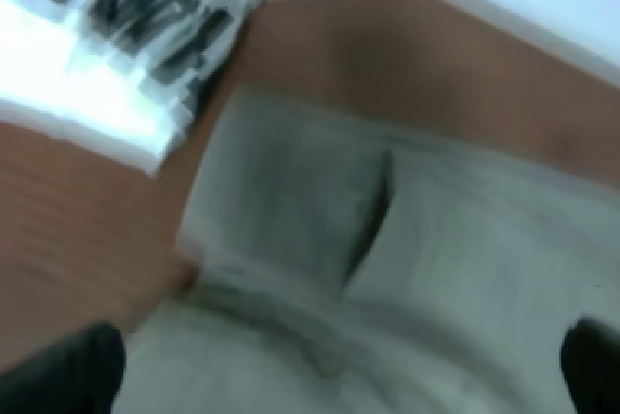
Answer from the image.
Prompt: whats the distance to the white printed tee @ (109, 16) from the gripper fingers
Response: Approx. 11.3 inches.

